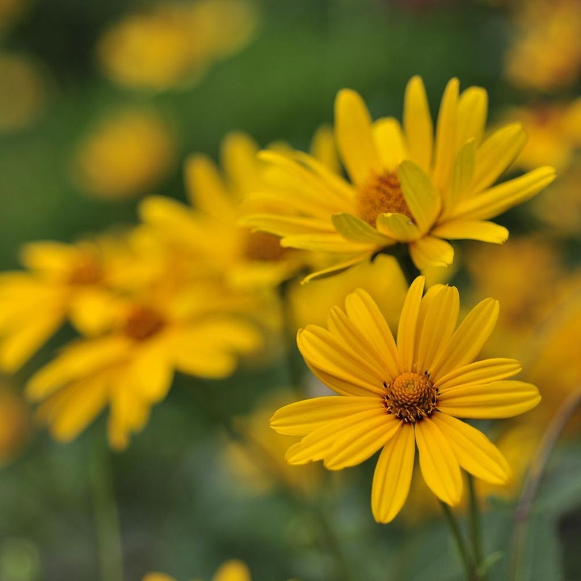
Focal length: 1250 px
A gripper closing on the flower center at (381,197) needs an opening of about 13 millimeters.
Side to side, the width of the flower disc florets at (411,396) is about 12 millimeters.
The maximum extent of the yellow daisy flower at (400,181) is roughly 76 millimeters.
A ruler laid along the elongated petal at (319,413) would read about 25 millimeters.
